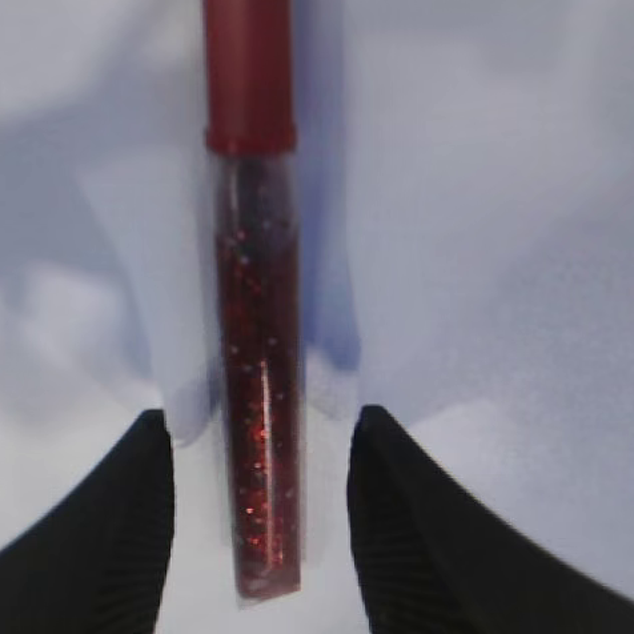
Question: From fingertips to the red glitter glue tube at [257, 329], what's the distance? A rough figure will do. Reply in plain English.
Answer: The distance from the fingertips to the red glitter glue tube at [257, 329] is 2 cm.

